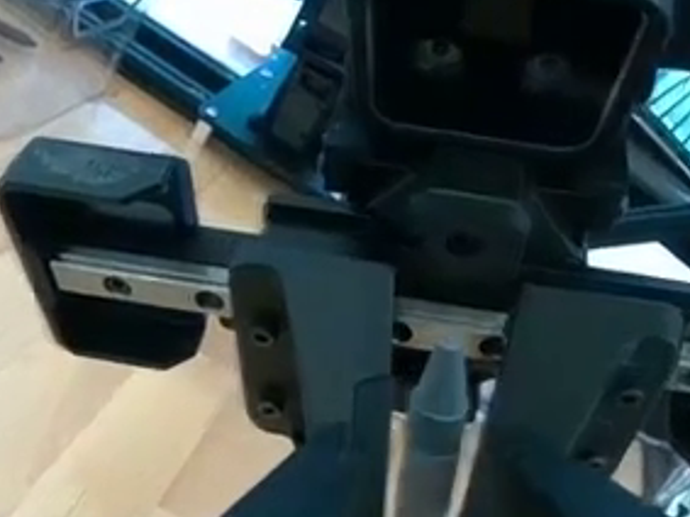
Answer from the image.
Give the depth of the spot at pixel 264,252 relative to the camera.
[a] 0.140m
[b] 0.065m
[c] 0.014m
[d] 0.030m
[a]
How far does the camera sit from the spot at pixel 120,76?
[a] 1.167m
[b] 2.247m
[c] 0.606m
[c]
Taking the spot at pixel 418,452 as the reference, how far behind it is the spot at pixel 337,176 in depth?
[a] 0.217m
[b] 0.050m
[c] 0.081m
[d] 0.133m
[b]
